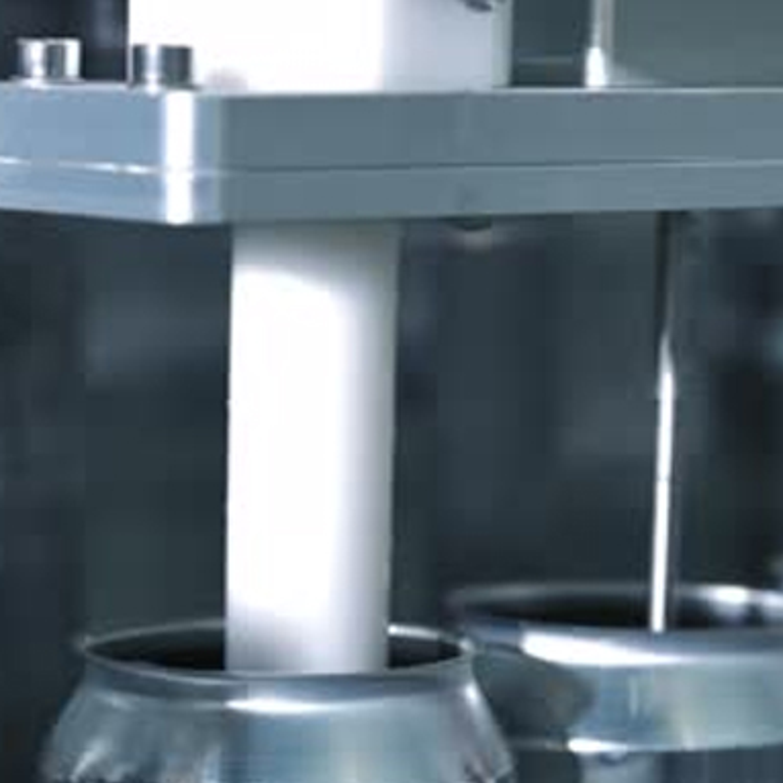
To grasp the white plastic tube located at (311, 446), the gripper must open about 2.3cm.
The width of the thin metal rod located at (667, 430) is 0.3cm.
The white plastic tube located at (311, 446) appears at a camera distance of 77.8cm.
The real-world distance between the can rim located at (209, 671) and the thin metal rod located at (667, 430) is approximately 8.8cm.
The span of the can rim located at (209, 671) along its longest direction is 5.8cm.
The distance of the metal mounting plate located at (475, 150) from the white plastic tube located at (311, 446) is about 5.0cm.
